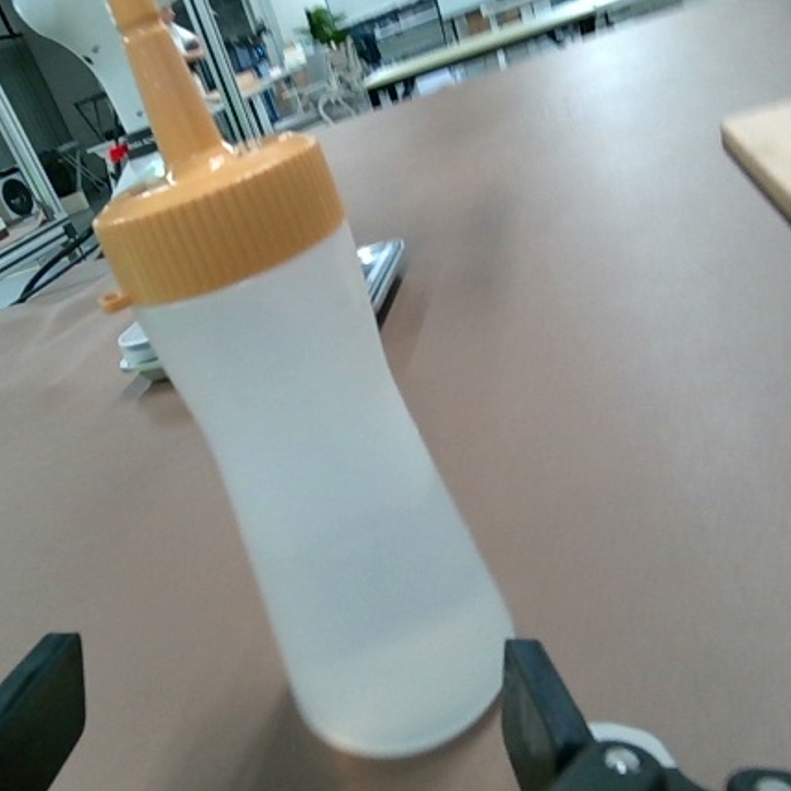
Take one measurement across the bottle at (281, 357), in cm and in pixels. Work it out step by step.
Real size ≈ 4.6 cm
Opposite edges: (183, 398), (373, 321)
Size in the image = √((373 - 183)² + (398 - 321)²) = 205 px
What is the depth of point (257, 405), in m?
0.15
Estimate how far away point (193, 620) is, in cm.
27.6
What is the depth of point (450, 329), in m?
0.43
